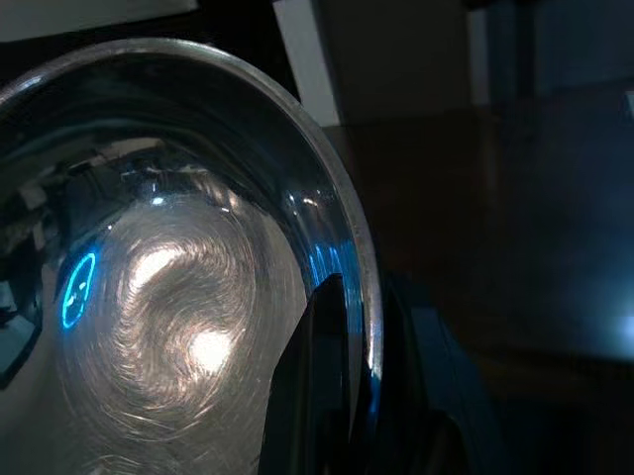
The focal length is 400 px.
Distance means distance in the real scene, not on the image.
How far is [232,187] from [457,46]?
34.05 inches

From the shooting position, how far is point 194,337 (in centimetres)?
12.8

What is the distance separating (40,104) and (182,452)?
111mm

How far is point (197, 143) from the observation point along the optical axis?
0.418 feet

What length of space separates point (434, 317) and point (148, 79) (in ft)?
0.314

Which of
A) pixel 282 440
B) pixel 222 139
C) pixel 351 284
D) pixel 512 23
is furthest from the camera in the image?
pixel 512 23

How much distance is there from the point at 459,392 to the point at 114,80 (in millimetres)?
115

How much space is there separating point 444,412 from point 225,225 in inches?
3.63

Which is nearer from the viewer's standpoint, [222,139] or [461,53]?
[222,139]

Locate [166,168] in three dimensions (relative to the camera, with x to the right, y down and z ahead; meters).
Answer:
(-0.051, -0.022, 0.137)

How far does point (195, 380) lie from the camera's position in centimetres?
12.4

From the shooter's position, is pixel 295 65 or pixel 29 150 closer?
pixel 29 150

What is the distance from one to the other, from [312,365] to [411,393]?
0.057 ft

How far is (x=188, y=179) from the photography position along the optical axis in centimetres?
13.7

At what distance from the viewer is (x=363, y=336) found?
78 mm

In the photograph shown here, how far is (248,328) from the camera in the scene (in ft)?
0.411

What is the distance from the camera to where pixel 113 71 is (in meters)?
0.109

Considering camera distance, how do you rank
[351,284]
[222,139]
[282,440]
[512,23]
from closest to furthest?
[282,440], [351,284], [222,139], [512,23]

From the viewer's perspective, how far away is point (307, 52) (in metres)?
0.913

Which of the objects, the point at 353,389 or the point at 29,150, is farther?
the point at 29,150

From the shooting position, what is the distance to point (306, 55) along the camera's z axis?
91.8 centimetres

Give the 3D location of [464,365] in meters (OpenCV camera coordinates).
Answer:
(0.026, 0.023, 0.070)

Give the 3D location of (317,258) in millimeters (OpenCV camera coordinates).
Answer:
(0, 7, 114)
